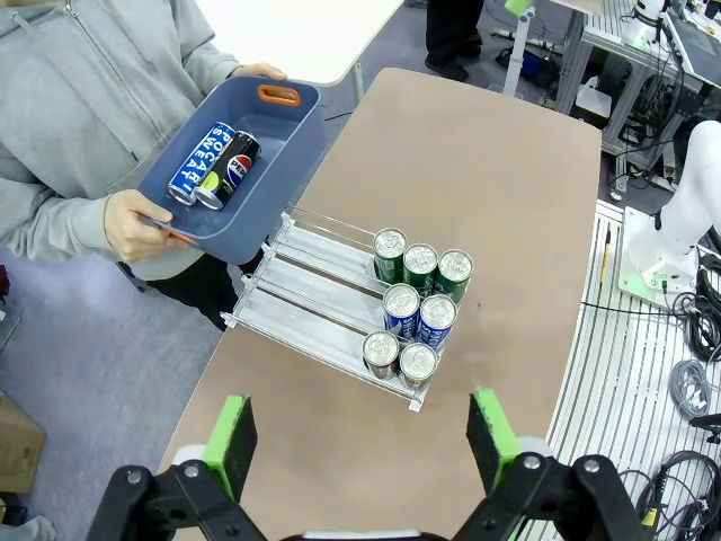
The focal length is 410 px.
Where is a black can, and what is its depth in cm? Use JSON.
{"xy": [237, 160], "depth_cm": 55.9}
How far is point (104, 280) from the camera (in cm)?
183.1
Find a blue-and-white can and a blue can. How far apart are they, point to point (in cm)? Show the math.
Blue-and-white can: pixel (439, 310), depth ≈ 55.7 cm
Blue can: pixel (196, 166), depth ≈ 55.2 cm
Gap in the image plane ≈ 41.1 cm
Depth gap = 55.7 − 55.2 = 0.5 cm
Distance = √(gap in the image plane² + depth gap²) = √(41.1² + 0.5²) = 41.1 cm
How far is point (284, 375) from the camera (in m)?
0.68
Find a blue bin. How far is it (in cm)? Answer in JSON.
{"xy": [278, 112], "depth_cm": 62.4}
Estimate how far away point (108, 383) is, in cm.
158.0
